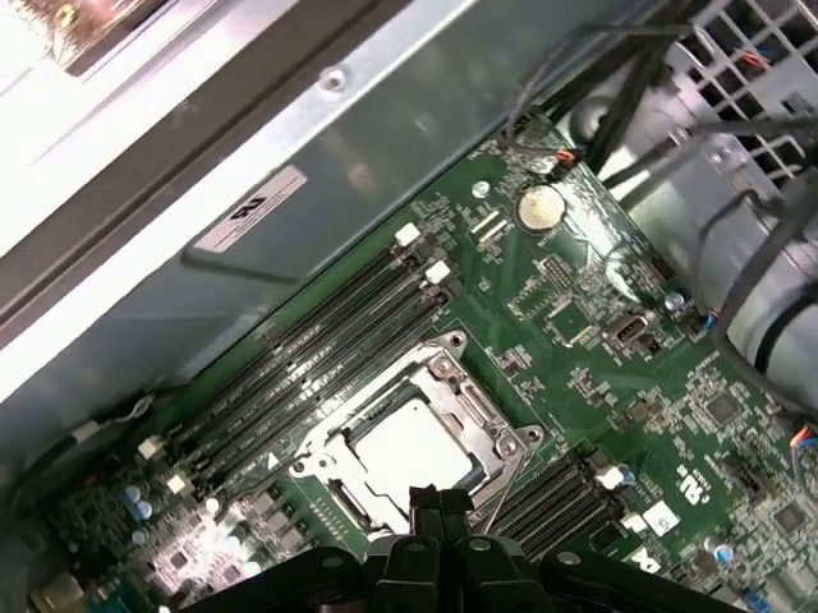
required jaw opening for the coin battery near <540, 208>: 2.0 centimeters
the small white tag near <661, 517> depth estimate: 22.9 centimeters
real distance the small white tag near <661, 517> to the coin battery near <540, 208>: 15.2 centimeters
